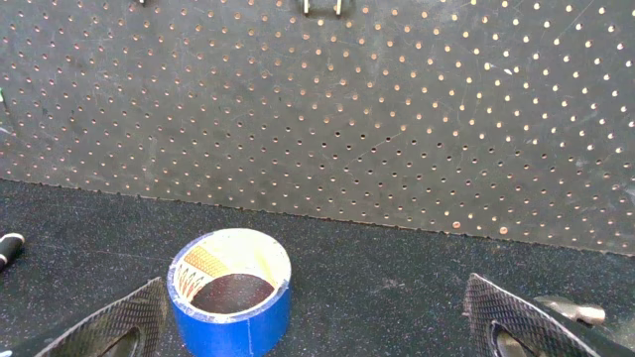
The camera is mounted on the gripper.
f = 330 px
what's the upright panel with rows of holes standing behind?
It stands behind a dark, speckled surface with a roll of blue tape on it.
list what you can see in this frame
A roll of blue tape, a dark perforated panel, a dark surface, two ridged gripper fingers, a black object with a white band at the left edge and a partly hidden shiny object at the right.
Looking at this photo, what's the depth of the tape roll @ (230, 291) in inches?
11.2 inches
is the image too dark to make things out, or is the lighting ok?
Lighting is ok, bright enough
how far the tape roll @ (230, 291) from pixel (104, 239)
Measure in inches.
6.0 inches
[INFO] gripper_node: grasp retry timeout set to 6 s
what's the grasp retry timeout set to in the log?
The grasp retry timeout is set to 6 s.
